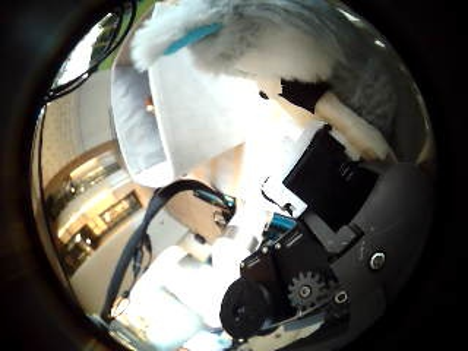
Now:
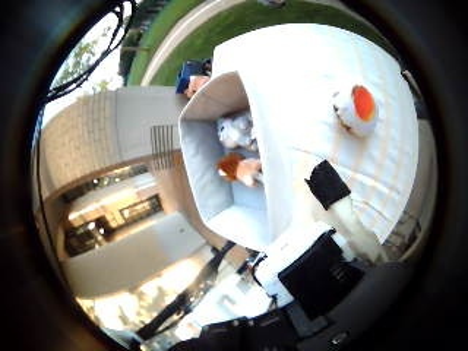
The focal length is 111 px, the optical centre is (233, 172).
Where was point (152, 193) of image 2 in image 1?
[128, 191]
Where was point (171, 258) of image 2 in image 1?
[158, 253]
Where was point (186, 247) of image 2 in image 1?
[170, 239]
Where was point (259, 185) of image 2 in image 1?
hidden
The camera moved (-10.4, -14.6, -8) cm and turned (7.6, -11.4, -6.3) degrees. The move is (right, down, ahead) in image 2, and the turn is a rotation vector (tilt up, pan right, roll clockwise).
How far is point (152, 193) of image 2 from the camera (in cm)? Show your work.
In image 1: (128, 191)
Lens distortion: too large to triangulate
Depth by eye ≈ 439.1 cm
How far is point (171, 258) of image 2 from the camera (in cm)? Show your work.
In image 1: (158, 253)
Lens distortion: too large to triangulate
Depth by eye ≈ 235.5 cm
